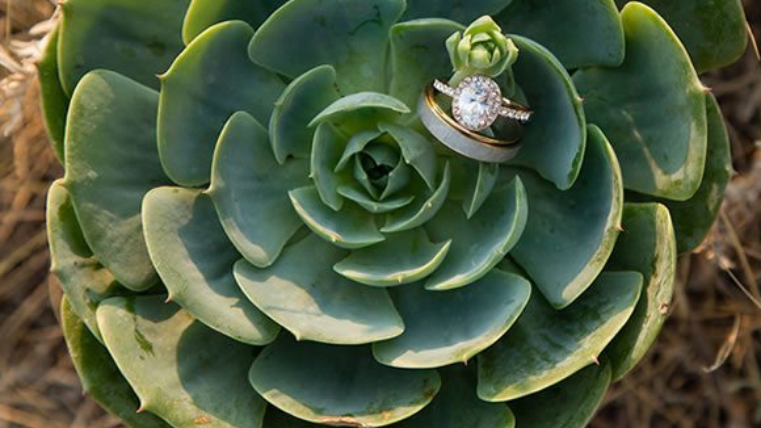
will need to grip the small succulent bud, how wide is it Answer: 1.2 cm
What width must the gripper clear to close on the ring setting located at <475, 118>? Answer: 2.0 cm
